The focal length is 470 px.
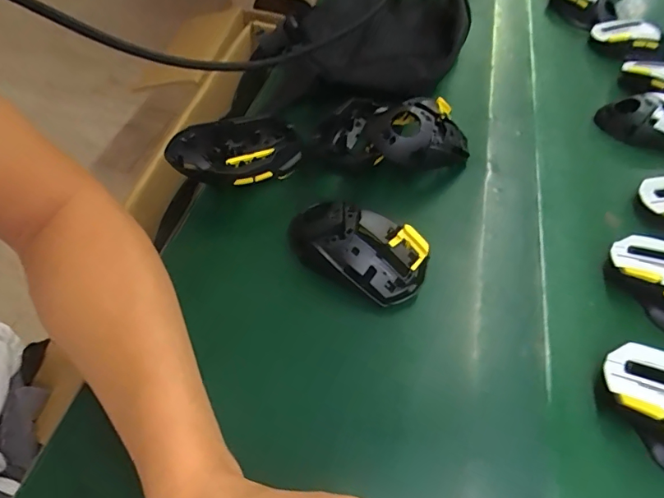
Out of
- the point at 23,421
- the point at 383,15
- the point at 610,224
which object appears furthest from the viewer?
the point at 383,15

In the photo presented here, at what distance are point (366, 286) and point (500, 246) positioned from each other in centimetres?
13.1

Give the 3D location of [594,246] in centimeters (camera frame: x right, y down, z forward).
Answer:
(23.1, -0.2, 40.0)

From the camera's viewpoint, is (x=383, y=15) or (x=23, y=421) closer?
(x=23, y=421)

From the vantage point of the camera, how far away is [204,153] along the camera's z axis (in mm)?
431

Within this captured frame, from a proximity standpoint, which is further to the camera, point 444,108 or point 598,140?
point 598,140

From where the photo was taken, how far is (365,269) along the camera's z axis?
13.73 inches

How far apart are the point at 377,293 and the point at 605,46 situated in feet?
1.725

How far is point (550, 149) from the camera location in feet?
1.829

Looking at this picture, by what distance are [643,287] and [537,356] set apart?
11.2 centimetres

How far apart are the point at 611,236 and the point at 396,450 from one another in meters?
0.265

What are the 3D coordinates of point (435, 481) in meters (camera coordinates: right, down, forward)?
(0.074, 0.167, 0.334)

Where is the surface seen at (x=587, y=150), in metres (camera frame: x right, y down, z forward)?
(0.292, -0.112, 0.520)

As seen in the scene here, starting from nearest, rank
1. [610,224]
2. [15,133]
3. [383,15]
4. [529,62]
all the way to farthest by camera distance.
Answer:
[15,133]
[610,224]
[383,15]
[529,62]

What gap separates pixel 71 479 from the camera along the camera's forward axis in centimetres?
26.8

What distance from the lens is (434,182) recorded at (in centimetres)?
45.5

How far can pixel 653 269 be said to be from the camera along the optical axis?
1.173 feet

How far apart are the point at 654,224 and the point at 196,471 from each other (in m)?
0.435

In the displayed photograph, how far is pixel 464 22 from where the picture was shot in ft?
1.830

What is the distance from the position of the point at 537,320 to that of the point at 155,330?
26.6cm

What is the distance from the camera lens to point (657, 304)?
358 mm

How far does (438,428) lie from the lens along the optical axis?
34.2 centimetres

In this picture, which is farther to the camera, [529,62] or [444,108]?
[529,62]
